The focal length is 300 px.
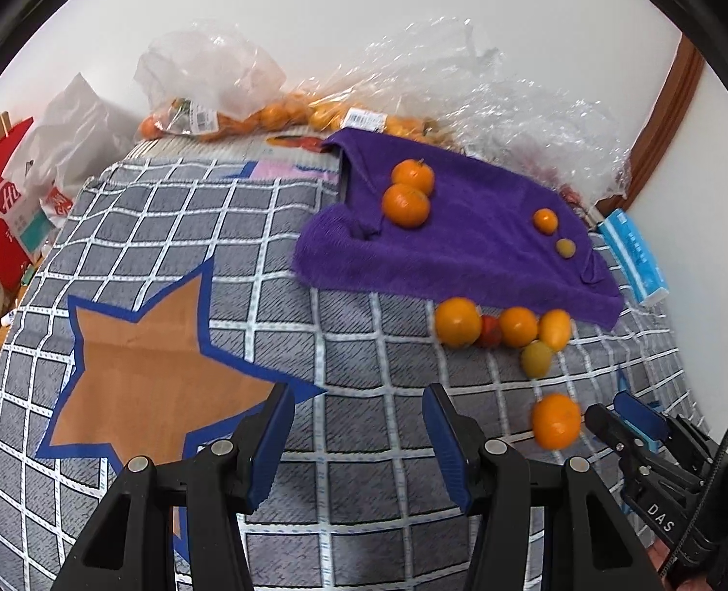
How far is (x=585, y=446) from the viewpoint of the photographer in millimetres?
167

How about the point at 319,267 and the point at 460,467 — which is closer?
the point at 460,467

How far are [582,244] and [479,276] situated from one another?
23.2 cm

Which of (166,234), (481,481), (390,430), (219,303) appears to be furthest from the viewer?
(166,234)

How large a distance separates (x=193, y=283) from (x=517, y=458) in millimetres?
204

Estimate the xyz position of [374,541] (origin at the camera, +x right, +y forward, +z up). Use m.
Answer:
(0.006, 0.110, -0.121)

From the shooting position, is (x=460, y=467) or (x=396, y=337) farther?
(x=396, y=337)

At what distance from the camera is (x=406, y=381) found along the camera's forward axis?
6.95 inches

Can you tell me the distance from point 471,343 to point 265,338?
0.134 metres

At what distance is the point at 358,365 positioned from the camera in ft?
0.577

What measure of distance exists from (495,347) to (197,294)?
0.701 feet

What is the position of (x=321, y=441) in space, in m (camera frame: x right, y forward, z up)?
(-0.022, 0.140, -0.075)

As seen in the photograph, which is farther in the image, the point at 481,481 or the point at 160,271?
the point at 160,271

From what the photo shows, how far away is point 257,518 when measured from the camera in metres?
0.108

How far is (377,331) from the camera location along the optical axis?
0.637 ft

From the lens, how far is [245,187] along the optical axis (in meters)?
0.256

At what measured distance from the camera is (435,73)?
33.0 centimetres

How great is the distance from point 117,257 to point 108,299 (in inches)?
1.76

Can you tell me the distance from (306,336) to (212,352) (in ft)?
0.189

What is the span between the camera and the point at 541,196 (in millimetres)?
356

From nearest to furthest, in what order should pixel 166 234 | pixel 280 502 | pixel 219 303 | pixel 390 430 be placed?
pixel 280 502
pixel 390 430
pixel 219 303
pixel 166 234

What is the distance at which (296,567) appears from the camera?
9.7 cm

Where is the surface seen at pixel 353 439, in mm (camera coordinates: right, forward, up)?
(-6, 145, -76)
